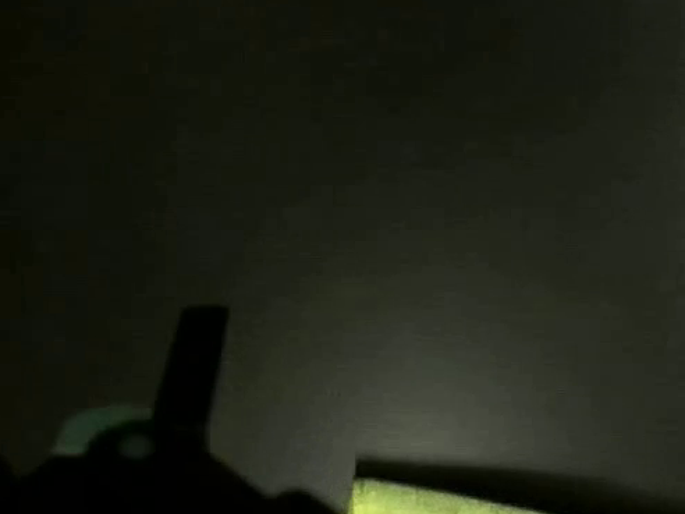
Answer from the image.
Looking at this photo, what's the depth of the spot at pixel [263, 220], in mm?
424 millimeters.

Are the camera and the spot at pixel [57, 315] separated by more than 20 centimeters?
Yes.

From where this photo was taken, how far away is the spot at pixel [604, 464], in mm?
446 millimeters.

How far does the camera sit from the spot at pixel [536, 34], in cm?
38.5 centimeters.

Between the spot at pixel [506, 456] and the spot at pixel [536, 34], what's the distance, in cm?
18.2 centimeters.

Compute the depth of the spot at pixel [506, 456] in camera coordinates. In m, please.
0.450 meters.

